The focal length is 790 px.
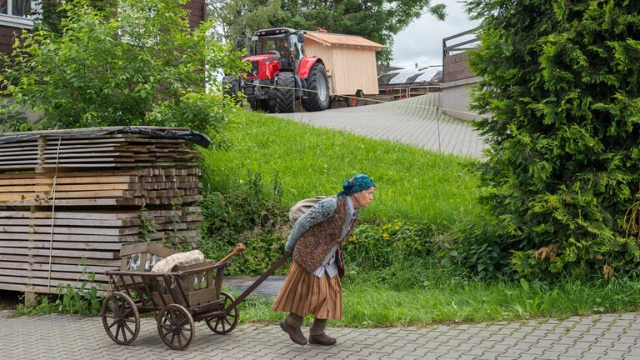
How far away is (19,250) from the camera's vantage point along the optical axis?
9.55 m

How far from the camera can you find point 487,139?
9.04m

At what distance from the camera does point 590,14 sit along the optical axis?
7871mm

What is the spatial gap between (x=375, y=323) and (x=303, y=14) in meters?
38.6

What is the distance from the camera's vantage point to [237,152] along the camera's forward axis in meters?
15.5

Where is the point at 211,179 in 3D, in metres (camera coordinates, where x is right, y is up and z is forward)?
(-1.79, 0.01, 13.02)

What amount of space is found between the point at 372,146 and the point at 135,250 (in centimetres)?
834

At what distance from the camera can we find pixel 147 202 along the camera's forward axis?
9109mm

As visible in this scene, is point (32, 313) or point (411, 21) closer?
point (32, 313)

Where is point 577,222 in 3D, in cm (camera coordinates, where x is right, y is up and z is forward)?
(255, -42, 782)

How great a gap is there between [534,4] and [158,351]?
5204 mm

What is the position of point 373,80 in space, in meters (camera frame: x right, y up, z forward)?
(2.37, 4.39, 34.97)

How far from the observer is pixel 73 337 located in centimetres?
784

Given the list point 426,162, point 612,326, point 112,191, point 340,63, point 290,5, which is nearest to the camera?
point 612,326

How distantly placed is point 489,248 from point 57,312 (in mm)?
5019

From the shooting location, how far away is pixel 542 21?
27.3 ft

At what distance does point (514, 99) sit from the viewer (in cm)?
844

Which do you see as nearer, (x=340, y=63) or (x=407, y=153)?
(x=407, y=153)

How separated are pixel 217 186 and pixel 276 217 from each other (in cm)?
160

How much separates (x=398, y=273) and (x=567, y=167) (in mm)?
2307

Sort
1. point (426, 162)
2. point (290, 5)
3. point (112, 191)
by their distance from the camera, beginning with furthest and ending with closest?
point (290, 5) → point (426, 162) → point (112, 191)

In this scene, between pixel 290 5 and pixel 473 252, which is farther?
pixel 290 5

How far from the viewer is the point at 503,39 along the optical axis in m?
8.59
